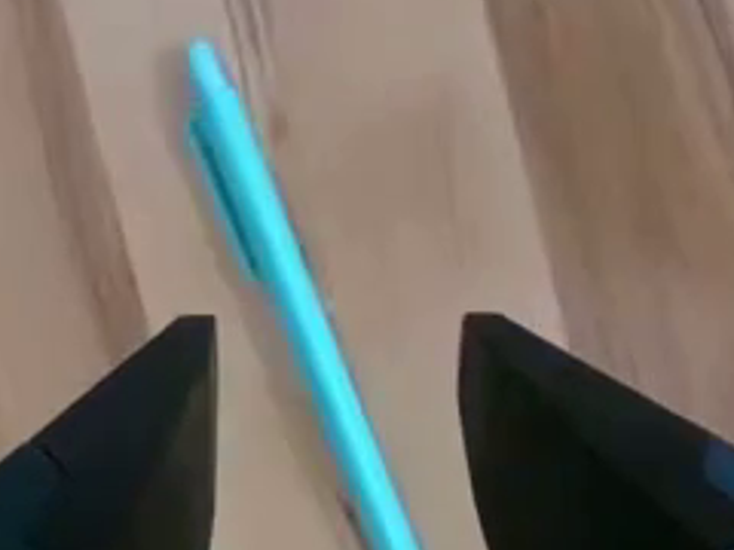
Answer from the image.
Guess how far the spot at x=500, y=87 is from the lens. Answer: 0.195 m
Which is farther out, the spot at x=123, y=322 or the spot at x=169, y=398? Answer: the spot at x=123, y=322
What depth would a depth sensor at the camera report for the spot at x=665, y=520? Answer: 0.069 m
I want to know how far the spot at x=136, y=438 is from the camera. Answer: 0.074 m
